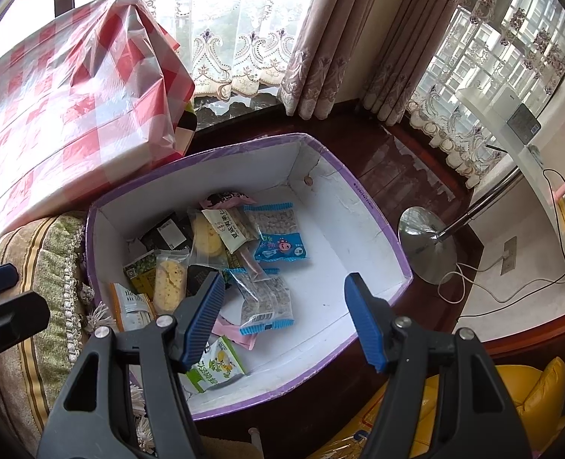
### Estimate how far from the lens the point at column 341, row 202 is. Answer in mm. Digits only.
316

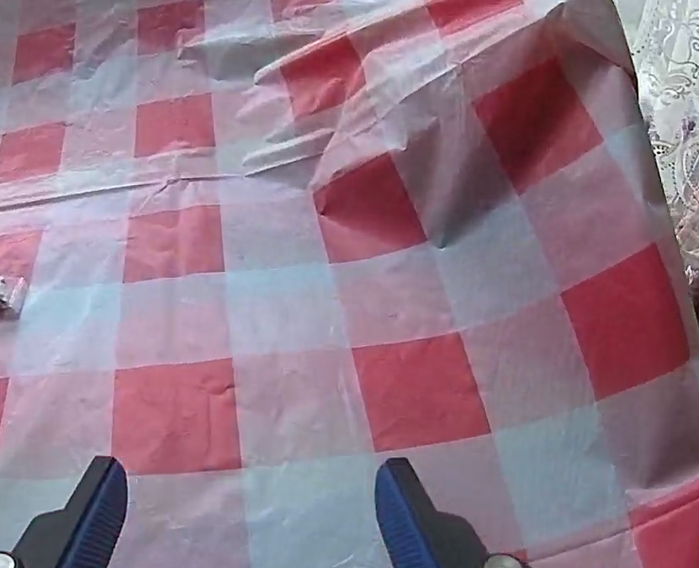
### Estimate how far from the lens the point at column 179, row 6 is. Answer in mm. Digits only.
380

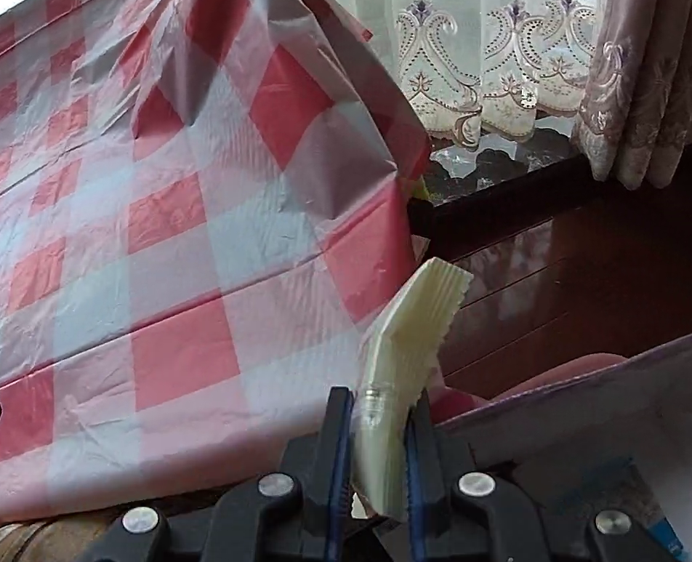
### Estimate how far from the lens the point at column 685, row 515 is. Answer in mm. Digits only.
222

